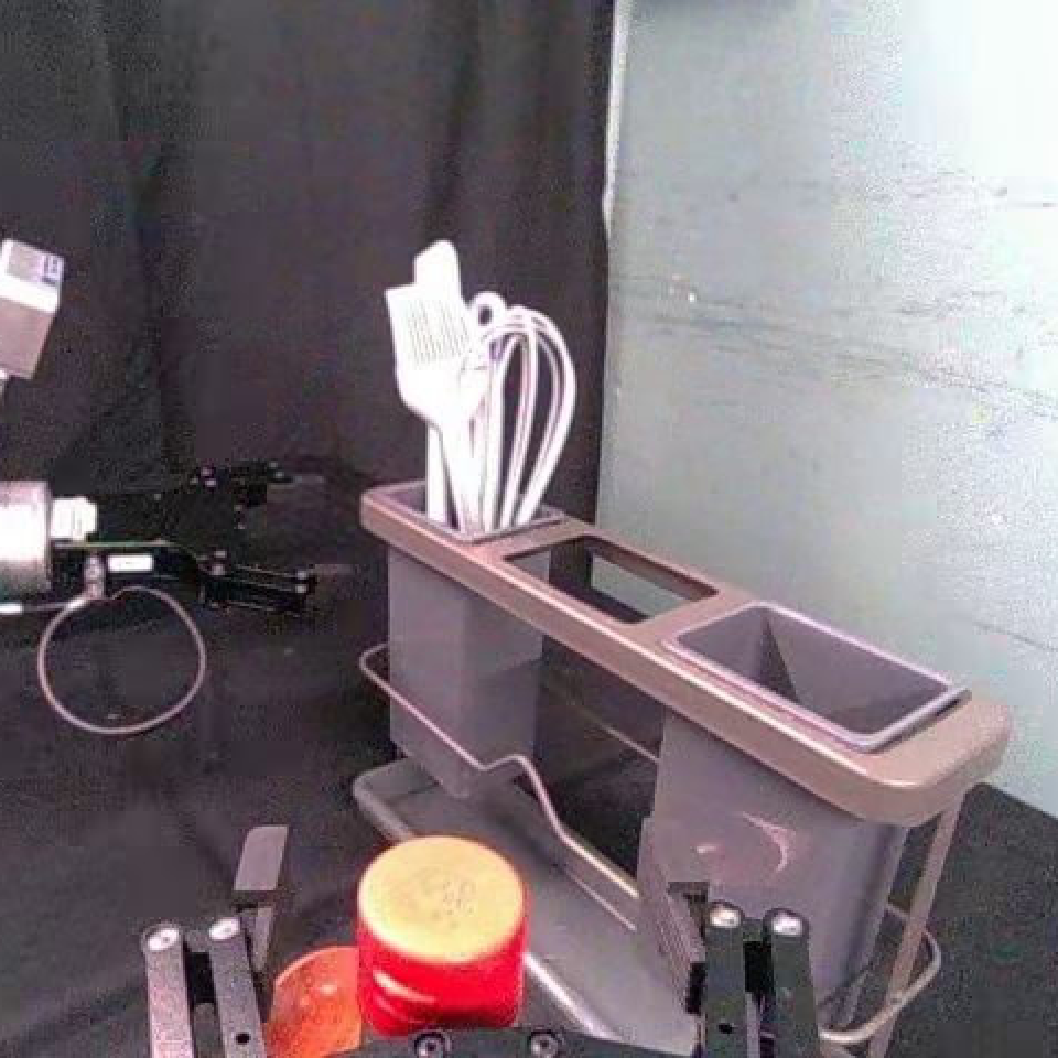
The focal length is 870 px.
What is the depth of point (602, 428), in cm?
100.4
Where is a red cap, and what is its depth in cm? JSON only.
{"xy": [446, 937], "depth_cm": 14.0}
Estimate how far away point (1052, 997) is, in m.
0.329
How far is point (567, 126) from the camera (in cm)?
88.3
